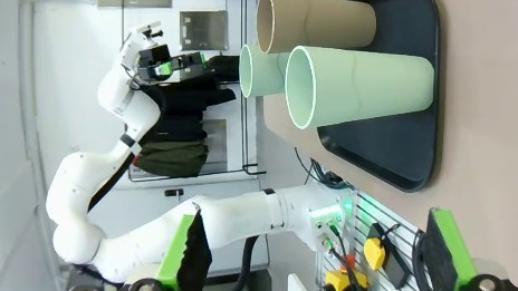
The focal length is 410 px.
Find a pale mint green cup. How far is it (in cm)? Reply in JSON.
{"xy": [334, 85], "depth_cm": 39.2}
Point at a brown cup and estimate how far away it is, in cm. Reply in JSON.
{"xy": [293, 20], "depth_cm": 50.8}
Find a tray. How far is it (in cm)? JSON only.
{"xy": [394, 148], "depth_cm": 54.4}
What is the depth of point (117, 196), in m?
3.954
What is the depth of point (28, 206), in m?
3.100
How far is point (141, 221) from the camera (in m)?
4.044
